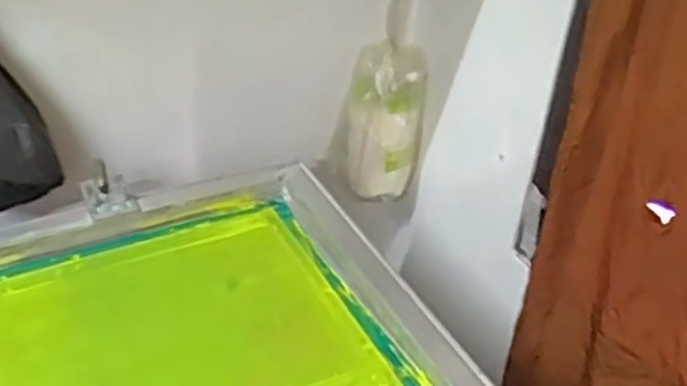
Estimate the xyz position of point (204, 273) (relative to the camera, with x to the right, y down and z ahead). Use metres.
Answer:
(-0.143, 0.083, 0.806)

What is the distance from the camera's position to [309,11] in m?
1.049

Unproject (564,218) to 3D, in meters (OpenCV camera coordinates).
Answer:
(0.253, 0.029, 0.875)

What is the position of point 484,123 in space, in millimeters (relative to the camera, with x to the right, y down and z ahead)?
(183, -90, 995)

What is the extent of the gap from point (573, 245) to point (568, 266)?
0.030 meters

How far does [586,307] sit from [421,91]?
0.379 m

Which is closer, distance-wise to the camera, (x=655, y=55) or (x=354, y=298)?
(x=655, y=55)

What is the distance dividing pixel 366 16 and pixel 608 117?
40.8 cm

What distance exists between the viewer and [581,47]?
2.627ft

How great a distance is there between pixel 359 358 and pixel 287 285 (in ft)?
0.408

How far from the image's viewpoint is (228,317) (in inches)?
30.13

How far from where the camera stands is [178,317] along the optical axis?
756 millimetres

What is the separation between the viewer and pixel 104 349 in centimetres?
72.8

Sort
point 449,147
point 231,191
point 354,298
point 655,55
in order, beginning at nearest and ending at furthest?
point 655,55 → point 354,298 → point 231,191 → point 449,147

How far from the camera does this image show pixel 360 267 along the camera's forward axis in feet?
2.640

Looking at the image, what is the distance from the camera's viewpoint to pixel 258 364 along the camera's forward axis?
717mm

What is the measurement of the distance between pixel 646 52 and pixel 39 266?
654mm

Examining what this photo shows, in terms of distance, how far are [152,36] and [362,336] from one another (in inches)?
18.95

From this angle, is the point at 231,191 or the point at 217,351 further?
the point at 231,191

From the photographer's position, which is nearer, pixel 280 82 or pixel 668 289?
pixel 668 289

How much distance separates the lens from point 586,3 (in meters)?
0.779

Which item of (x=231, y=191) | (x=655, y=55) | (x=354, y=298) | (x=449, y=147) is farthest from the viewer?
(x=449, y=147)

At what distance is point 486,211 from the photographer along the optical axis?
102.8cm
